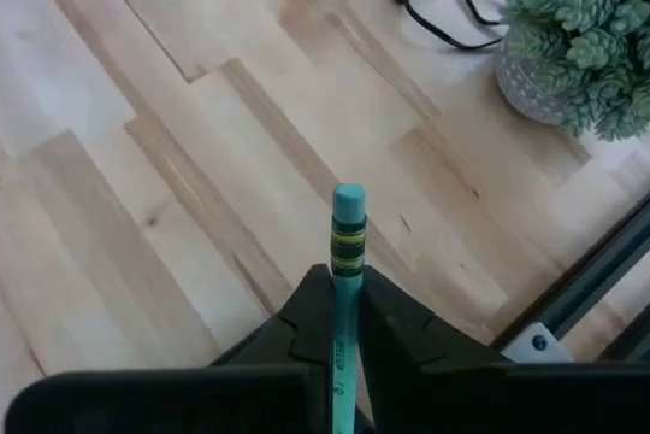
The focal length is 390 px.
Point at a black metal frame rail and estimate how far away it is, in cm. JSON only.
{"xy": [598, 270], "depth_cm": 26.2}
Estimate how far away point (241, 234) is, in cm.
26.9
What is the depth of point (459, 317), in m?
0.266
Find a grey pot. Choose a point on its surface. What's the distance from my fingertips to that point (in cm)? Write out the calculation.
Where the fingertips would meet: at (352, 280), depth ≈ 10.9 cm
Grey pot: at (542, 106), depth ≈ 27.7 cm
Ahead = object depth - fingertip depth = 27.7 - 10.9 = 16.8 cm
Right of the fingertips ≈ 15.2 cm
Down from the fingertips ≈ -9.4 cm
Distance = √(ahead² + right² + down²) = √(16.8² + 15.2² + (-9.4)²) = 24.5 cm
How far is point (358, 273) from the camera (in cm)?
9.6
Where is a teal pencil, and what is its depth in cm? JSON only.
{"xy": [349, 222], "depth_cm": 9.1}
